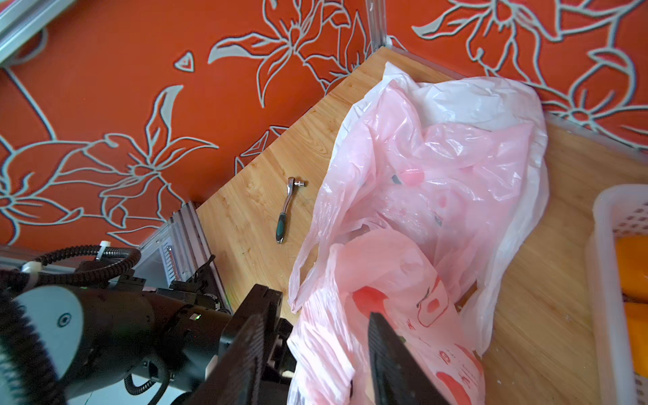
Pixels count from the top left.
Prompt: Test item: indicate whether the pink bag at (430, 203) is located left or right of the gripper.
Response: Hmm, right.

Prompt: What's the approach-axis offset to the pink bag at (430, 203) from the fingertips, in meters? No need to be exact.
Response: About 0.31 m along the axis.

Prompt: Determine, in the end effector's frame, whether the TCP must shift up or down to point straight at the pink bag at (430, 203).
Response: It's down in the gripper's frame.

